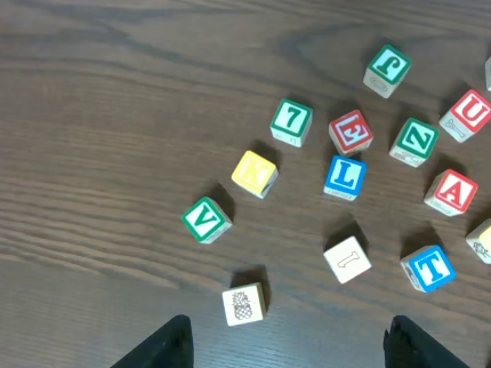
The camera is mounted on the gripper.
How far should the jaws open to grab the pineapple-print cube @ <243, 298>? 3.5 cm
